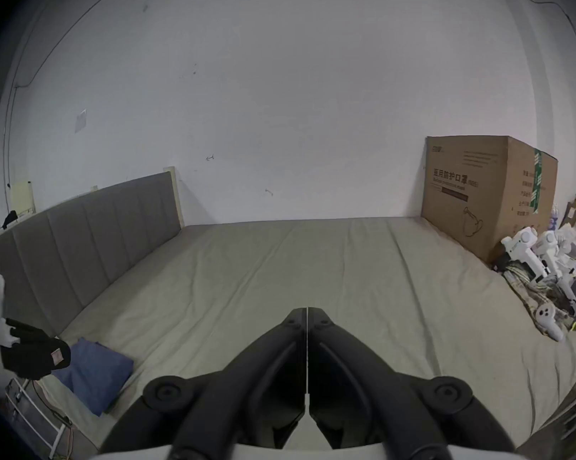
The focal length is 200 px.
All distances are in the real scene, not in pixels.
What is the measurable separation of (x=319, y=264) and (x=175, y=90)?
128.1cm

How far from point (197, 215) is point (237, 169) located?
394 mm

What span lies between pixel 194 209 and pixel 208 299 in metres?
0.82

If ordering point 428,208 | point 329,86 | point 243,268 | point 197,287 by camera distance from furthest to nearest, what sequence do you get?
point 428,208, point 329,86, point 243,268, point 197,287

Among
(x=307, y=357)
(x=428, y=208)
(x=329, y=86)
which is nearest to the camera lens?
(x=307, y=357)

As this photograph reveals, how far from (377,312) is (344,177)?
2.614ft

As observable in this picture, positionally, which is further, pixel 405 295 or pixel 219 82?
pixel 219 82

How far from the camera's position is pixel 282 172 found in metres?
1.07

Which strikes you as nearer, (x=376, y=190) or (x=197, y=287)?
(x=197, y=287)

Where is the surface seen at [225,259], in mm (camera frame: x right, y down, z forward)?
(-240, 113, 754)

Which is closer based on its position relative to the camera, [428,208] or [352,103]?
[352,103]

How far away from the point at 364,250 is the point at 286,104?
0.83 meters

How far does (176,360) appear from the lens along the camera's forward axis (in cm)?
33.6

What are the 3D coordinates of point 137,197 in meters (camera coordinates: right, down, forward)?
(-0.718, -0.147, 0.793)

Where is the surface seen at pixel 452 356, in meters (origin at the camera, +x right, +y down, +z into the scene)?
(0.325, 0.263, 0.262)

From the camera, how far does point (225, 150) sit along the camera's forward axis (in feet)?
3.45

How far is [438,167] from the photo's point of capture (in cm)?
85.3

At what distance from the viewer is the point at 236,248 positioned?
84.2cm

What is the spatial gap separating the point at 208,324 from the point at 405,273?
23.23 inches

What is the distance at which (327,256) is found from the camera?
0.72 meters

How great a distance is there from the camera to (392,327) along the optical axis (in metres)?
0.38

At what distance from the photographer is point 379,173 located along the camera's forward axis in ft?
3.36

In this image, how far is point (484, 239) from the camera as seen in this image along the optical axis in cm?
54.7
